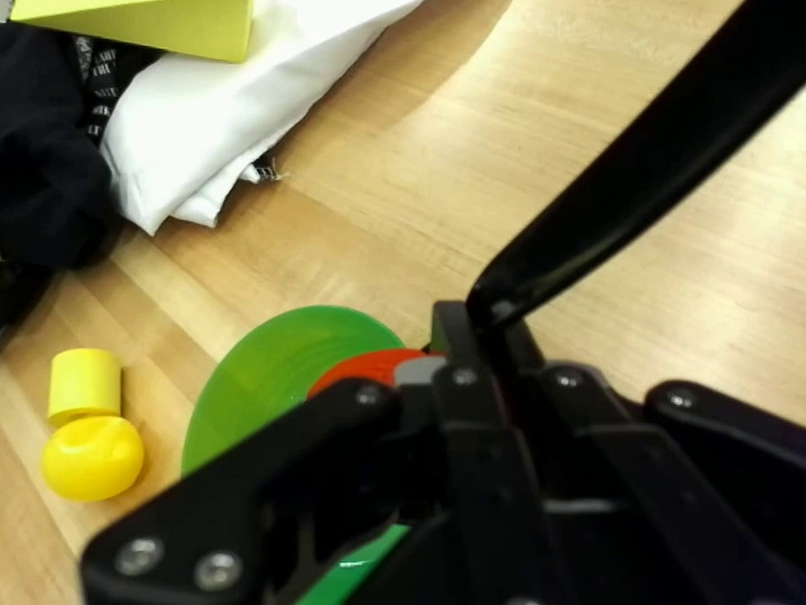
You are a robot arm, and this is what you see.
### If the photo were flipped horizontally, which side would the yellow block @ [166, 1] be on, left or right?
right

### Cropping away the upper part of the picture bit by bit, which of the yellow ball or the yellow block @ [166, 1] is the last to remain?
the yellow ball

